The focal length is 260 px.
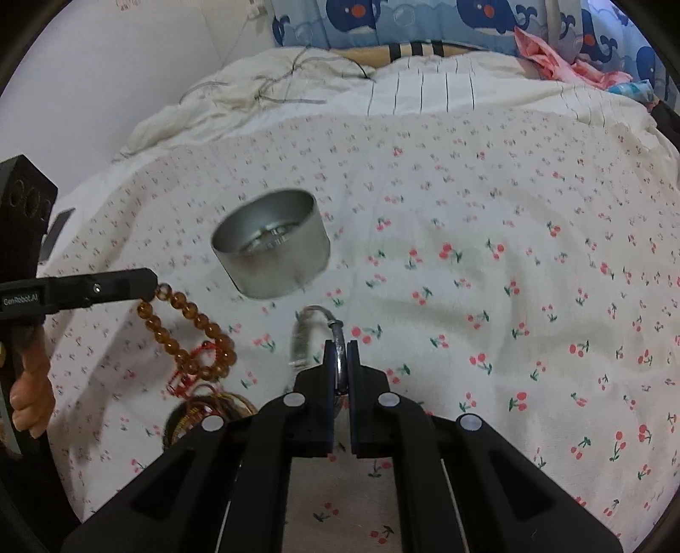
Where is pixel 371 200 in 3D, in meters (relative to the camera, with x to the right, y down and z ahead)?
(0.031, -0.086, 0.253)

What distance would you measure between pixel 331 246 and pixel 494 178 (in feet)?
0.640

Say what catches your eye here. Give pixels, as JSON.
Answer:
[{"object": "amber bead bracelet", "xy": [187, 336]}, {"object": "silver bangle", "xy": [317, 340]}]

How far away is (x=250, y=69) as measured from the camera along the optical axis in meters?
0.626

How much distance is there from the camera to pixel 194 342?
20.0 cm

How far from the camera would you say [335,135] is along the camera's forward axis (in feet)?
1.276

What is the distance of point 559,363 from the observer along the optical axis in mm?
120

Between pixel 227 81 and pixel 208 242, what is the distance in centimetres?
74.0

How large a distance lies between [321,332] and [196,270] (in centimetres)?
17.4

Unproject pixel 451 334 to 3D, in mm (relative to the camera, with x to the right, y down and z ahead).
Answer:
(70, 31, 154)

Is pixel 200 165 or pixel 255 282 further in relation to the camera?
pixel 200 165

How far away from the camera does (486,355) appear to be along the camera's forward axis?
0.469 ft

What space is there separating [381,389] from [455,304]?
0.310ft

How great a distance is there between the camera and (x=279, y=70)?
0.656 metres

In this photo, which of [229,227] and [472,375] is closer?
[472,375]

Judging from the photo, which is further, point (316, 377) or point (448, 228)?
point (448, 228)

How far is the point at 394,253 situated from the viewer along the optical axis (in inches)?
8.09

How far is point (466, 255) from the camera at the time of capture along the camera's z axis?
0.174 m
